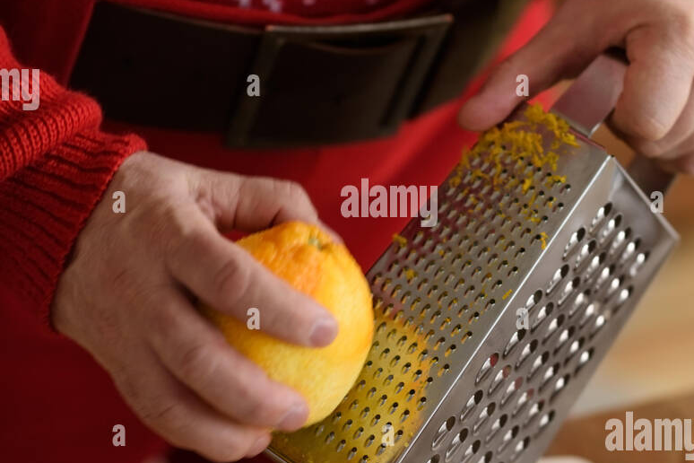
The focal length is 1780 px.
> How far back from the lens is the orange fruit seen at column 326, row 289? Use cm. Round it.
About 68 cm
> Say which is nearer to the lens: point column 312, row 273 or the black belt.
Point column 312, row 273
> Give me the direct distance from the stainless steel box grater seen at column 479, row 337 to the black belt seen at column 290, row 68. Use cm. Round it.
About 17 cm
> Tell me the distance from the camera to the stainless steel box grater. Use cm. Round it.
About 70 cm
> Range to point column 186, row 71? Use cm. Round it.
About 78 cm
